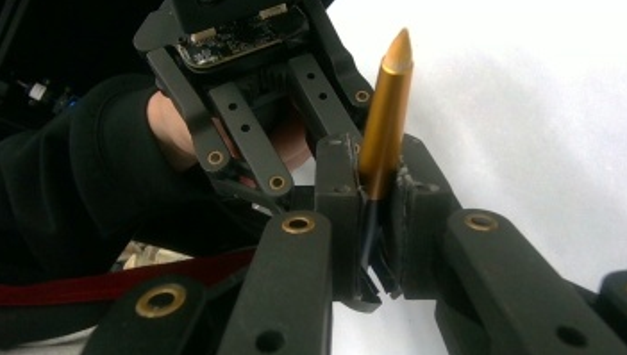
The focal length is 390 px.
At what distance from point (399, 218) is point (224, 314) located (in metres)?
0.040

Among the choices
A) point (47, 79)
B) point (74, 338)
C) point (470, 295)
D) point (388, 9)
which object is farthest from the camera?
point (47, 79)

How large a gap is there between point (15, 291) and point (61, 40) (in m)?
0.846

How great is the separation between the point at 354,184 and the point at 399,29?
26.2cm

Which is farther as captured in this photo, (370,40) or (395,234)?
(370,40)

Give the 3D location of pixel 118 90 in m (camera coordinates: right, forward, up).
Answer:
(-0.140, 0.289, 0.063)

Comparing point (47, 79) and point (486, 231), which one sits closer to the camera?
point (486, 231)

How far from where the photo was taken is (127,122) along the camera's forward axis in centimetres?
27.3

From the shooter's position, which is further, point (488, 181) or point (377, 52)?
point (377, 52)

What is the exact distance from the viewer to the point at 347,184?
0.278ft

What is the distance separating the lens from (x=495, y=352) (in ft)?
0.175

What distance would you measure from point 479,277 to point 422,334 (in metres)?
0.139

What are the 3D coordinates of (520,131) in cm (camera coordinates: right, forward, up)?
(10.3, 18.6, 2.3)

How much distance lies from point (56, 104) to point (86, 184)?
0.934m

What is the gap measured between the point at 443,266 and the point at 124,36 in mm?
1099

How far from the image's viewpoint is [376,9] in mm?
352

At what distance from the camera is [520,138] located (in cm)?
18.4

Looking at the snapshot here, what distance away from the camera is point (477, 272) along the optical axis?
0.195 ft

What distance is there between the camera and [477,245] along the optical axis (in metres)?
0.066

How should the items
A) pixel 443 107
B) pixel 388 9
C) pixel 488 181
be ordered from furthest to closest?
pixel 388 9, pixel 443 107, pixel 488 181

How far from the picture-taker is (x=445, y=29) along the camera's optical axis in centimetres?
26.5

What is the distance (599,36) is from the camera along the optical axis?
173 mm

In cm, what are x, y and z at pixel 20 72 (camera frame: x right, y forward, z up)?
(-71.5, 99.4, 25.9)
